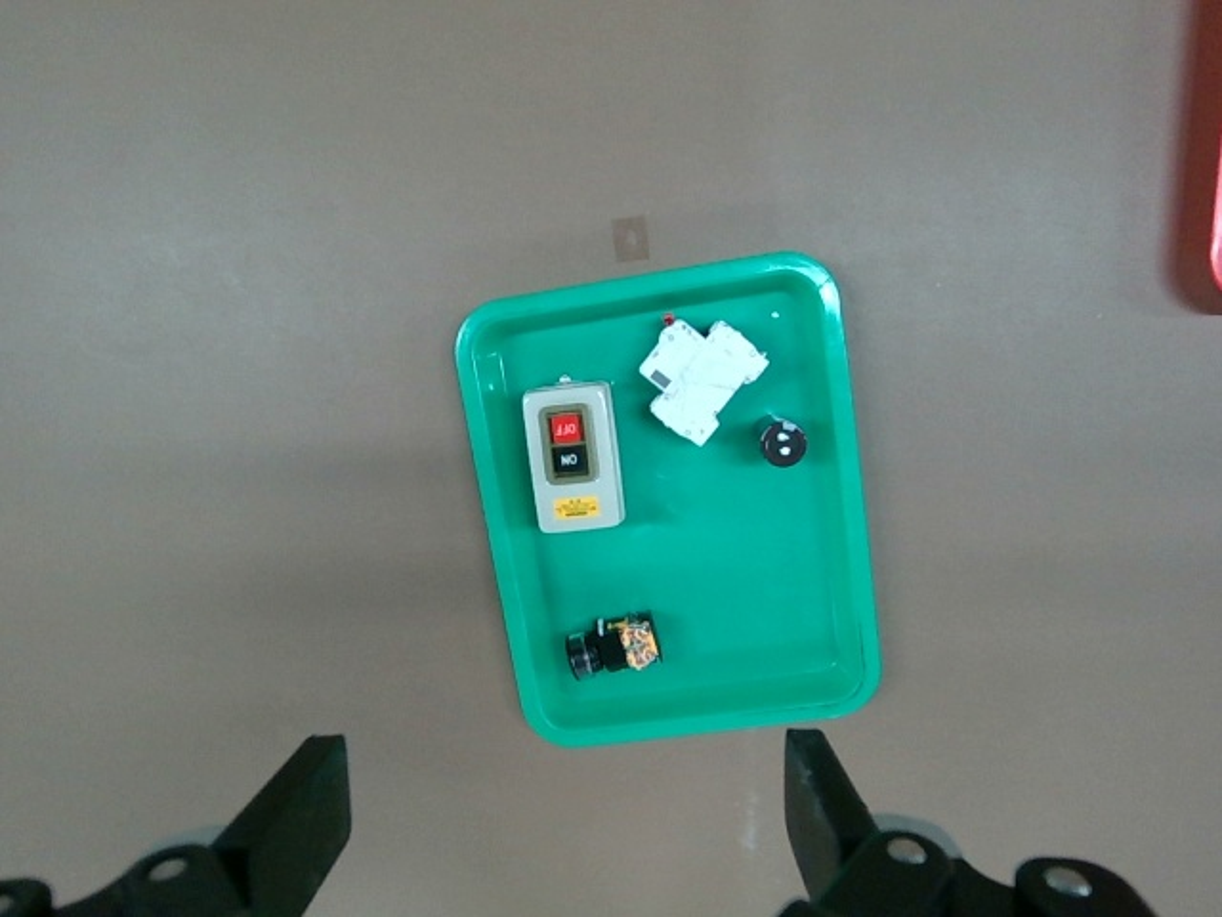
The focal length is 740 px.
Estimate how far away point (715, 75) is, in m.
0.493
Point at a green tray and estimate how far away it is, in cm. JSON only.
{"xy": [745, 553], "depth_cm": 54.5}
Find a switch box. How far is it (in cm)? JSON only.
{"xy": [569, 419], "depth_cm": 48.7}
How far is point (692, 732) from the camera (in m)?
0.553
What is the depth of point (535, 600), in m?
0.550
